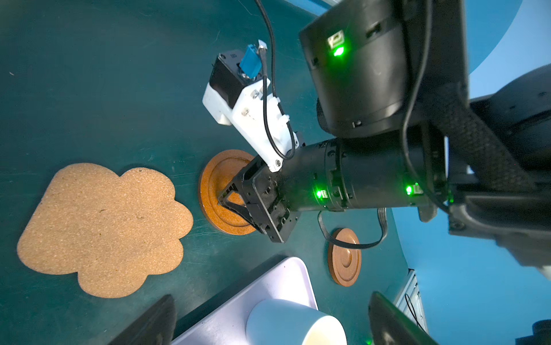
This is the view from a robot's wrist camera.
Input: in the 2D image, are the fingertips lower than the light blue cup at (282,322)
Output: no
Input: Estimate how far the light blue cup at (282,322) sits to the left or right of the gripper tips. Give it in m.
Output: right: 0.013 meters
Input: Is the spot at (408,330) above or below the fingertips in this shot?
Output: below
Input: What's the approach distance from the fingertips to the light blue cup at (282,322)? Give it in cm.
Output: 6.7 centimeters
